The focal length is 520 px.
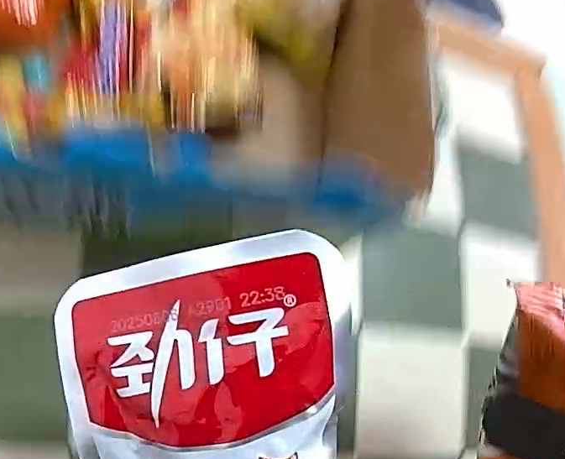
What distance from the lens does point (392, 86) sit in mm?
272

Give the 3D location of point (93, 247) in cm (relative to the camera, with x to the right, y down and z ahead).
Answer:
(-11.4, 0.8, 30.0)

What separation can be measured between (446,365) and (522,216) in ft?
0.527

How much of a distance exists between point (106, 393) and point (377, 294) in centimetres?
28.3

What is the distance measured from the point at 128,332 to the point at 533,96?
1.681ft

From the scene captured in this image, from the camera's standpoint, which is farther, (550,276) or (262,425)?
(550,276)

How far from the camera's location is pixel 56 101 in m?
0.288

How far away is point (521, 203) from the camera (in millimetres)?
426

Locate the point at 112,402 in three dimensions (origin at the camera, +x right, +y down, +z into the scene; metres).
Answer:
(-0.031, 0.031, 0.086)

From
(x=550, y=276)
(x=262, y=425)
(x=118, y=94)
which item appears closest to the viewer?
(x=262, y=425)

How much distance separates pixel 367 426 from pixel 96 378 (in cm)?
27.1

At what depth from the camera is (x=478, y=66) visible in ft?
1.510

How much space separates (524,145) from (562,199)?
0.063 metres

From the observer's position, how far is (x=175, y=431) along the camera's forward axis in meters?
0.085

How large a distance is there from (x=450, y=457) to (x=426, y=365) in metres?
0.071

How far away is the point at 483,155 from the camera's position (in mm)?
425

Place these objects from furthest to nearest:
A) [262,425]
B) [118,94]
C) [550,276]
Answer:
[550,276], [118,94], [262,425]

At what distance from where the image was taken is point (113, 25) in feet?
0.980

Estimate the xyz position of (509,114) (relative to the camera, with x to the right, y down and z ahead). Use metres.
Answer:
(0.216, -0.120, 0.454)

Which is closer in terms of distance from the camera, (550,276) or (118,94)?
(118,94)

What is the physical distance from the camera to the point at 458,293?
1.230 ft

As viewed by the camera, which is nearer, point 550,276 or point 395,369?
point 395,369

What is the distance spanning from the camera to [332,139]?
329 mm
